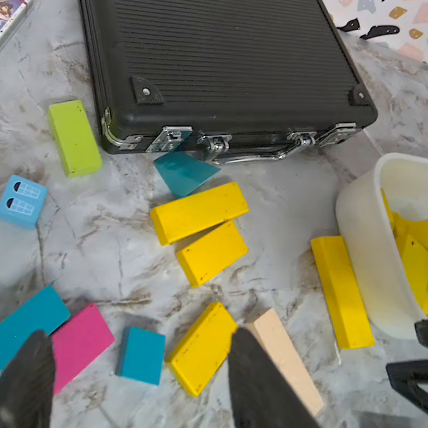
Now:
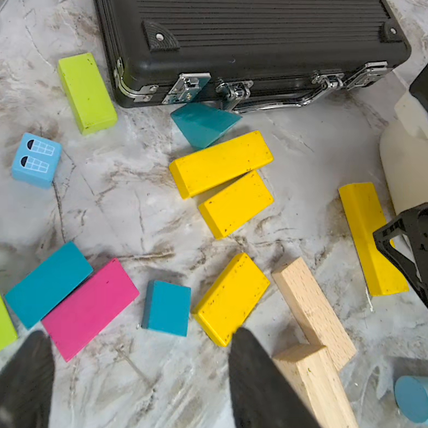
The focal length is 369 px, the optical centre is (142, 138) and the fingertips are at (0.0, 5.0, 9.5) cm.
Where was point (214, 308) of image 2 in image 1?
[187, 357]
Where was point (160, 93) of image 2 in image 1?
[144, 142]
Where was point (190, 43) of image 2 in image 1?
[175, 97]
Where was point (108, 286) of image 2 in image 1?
[85, 331]
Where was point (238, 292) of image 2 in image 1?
[211, 341]
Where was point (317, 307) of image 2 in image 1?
[287, 358]
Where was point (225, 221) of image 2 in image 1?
[201, 269]
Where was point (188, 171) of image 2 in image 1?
[167, 218]
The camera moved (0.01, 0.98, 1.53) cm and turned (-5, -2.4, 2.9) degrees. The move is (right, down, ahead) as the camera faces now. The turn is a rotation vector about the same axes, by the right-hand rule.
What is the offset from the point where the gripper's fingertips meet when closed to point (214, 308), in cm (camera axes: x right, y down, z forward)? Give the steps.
In image 1: (187, 357)
Lens distortion: small
With the camera's turn undone = (187, 357) rotated by (5, 2.4, -2.9) degrees = (210, 314)
Parallax in y = 314 − 308 = 6 px, too small to triangulate
Depth by eye ≈ 26.0 cm
Right of the camera ≈ 5.1 cm
Down from the camera ≈ 11.2 cm
From the fingertips = (right, down, depth) − fingertips = (5.1, 11.2, 26.0) − (0.0, 5.0, 9.5) = (5.1, 6.2, 16.5) cm
Is that point where the fingertips would close? no
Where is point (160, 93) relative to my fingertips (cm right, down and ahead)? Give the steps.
In image 1: (144, 142)
Lens distortion: small, but non-square pixels can throw off triangulation
Depth by eye ≈ 29.6 cm
Right of the camera ≈ 1.5 cm
Down from the camera ≈ -3.4 cm
From the fingertips = (right, down, depth) − fingertips = (1.5, -3.4, 29.6) − (0.0, 5.0, 9.5) = (1.5, -8.4, 20.1) cm
Is that point where the fingertips would close? no
